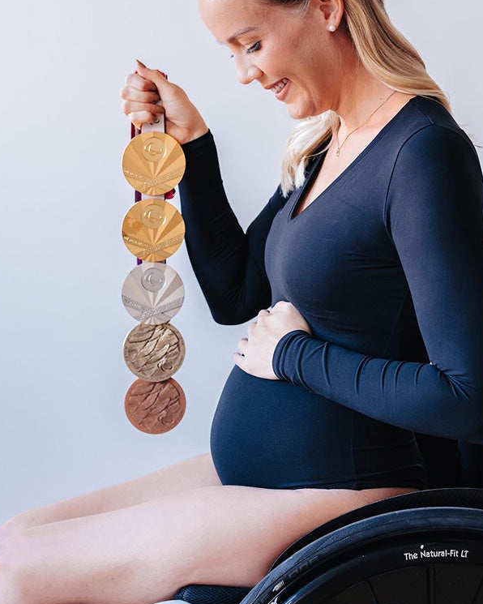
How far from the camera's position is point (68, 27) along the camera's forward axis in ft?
6.92

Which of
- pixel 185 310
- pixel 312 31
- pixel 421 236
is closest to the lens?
pixel 421 236

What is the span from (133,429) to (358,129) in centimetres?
128

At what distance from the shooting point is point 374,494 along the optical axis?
107cm

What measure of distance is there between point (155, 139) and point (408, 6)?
1.03 meters

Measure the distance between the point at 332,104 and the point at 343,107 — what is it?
0.05ft

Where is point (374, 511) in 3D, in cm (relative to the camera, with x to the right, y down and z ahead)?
(14, 22, 96)

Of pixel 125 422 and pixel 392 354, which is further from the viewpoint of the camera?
pixel 125 422

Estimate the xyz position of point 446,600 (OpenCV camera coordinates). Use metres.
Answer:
(0.22, 0.32, 0.98)

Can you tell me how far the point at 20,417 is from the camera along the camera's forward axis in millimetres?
2285

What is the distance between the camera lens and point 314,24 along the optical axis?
1.12 m

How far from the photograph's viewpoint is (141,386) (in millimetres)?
1338

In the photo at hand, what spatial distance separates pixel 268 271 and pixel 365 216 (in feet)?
0.84

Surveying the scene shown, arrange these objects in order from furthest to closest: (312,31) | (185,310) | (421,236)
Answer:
(185,310)
(312,31)
(421,236)

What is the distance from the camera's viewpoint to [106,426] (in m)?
2.28

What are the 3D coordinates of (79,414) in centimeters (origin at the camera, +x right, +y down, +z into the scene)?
(-40, 28, 228)

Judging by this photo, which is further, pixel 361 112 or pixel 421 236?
pixel 361 112

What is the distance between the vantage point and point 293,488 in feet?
3.55

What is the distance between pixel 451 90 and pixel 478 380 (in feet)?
4.35

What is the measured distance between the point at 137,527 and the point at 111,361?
1.22 metres

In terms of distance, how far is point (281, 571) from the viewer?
92cm

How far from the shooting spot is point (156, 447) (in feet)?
7.45

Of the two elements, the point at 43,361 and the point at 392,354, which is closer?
the point at 392,354
